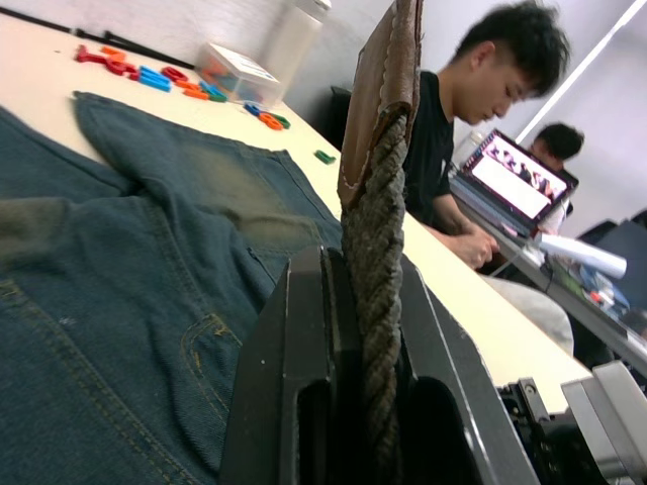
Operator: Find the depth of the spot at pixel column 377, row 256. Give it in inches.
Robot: Roughly 2.5in from the viewpoint.
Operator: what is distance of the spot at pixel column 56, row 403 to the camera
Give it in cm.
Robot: That's 18.0cm.
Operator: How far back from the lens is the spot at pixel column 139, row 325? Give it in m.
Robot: Maybe 0.229m.
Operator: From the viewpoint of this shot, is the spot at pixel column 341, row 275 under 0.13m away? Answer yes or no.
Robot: Yes.
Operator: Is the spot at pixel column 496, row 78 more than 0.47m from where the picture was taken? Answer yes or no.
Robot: Yes.
